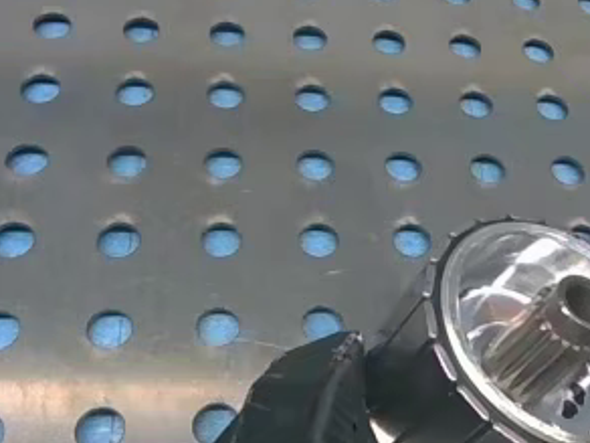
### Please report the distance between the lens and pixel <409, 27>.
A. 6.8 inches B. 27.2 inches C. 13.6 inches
A

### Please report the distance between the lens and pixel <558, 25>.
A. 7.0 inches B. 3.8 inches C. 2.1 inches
A

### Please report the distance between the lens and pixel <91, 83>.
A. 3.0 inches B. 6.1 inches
B

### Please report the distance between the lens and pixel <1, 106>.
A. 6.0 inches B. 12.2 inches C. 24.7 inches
A

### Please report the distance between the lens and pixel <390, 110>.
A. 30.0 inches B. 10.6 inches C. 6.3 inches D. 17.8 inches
C

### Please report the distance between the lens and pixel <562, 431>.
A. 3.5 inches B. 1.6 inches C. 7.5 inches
A

